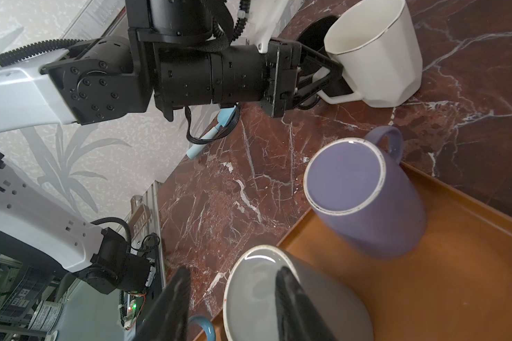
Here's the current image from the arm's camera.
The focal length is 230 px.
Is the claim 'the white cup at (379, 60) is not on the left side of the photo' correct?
yes
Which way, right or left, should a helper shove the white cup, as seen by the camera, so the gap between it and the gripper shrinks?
left
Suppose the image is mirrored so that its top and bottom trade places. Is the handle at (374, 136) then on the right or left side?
right
